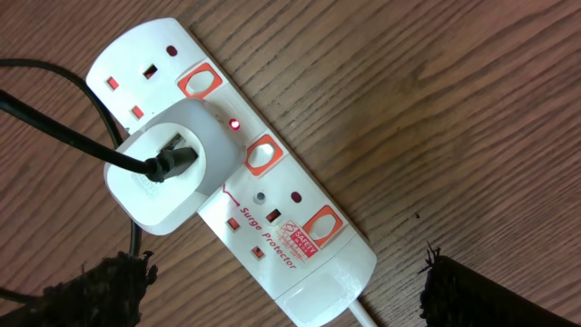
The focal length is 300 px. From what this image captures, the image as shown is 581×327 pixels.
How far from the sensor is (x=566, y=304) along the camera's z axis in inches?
7.38

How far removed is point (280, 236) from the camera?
0.172 meters

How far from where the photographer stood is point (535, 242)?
18.4cm

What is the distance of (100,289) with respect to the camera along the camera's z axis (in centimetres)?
7.2

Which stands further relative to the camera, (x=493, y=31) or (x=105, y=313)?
(x=493, y=31)

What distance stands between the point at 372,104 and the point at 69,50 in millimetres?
203

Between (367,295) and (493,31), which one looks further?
(367,295)

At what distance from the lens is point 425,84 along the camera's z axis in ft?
0.585

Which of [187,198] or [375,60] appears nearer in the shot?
[187,198]

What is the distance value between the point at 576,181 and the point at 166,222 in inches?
9.35

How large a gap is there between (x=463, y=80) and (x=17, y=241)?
12.95 inches

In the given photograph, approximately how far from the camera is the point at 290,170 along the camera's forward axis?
0.172 meters

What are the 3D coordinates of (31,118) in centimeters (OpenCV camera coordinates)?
(-7.3, -1.2, 8.2)

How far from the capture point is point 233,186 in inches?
6.72

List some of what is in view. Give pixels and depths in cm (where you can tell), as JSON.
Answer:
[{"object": "white adapter", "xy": [163, 204], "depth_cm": 14.0}, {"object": "socket strip", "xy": [290, 226], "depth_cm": 17.0}, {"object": "small red light", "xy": [234, 123]}]

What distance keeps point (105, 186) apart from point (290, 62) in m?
0.154

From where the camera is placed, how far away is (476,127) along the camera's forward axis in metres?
0.179

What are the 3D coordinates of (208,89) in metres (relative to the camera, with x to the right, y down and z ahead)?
(-0.045, -0.041, 0.167)
